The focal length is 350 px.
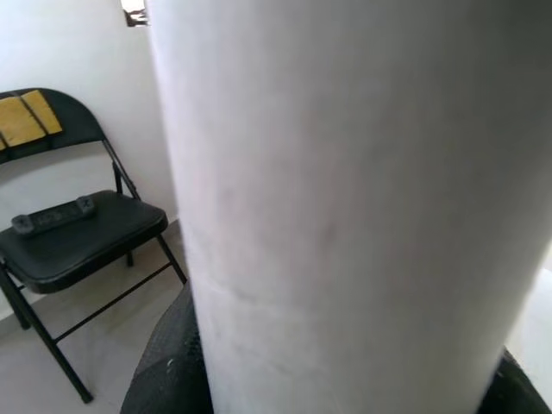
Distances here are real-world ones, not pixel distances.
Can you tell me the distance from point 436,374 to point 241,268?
0.040 metres

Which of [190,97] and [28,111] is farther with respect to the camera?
[28,111]

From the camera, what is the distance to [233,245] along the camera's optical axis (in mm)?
60

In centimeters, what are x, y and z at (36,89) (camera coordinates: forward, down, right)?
(92.1, -31.0, -64.5)

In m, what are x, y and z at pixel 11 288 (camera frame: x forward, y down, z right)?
(0.838, 0.203, -0.646)

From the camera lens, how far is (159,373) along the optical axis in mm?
65

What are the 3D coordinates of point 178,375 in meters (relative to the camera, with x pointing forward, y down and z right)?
(0.065, 0.032, -0.018)

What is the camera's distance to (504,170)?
52mm

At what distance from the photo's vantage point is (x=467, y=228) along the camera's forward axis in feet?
0.173

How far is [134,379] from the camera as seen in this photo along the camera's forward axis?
6.5 centimetres

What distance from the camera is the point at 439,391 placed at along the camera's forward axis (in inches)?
2.53

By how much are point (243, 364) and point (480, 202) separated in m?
0.051

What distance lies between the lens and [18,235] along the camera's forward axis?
2.900 feet

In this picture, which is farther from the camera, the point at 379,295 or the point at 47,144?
the point at 47,144

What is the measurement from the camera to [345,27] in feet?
0.155

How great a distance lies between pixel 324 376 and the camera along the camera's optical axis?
63 millimetres

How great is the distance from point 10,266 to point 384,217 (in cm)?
102.3

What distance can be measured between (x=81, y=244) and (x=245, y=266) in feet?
3.088

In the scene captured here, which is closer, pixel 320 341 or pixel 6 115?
pixel 320 341

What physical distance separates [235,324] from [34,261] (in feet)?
3.118

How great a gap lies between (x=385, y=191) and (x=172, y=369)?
5.1 centimetres
